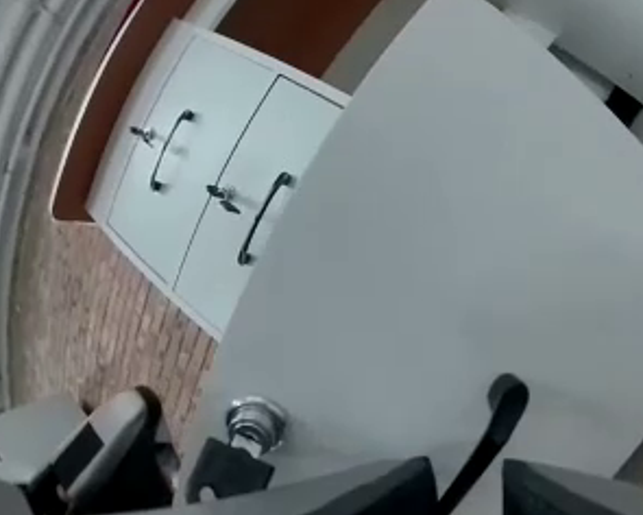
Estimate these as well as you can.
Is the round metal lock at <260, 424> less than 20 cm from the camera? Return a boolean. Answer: true
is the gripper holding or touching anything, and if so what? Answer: looks like a black handle
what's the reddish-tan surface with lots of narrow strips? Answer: it's the floor, with a brick or wood strip pattern.
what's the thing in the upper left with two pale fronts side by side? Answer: it's a white cabinet with black handles and keys in its locks.
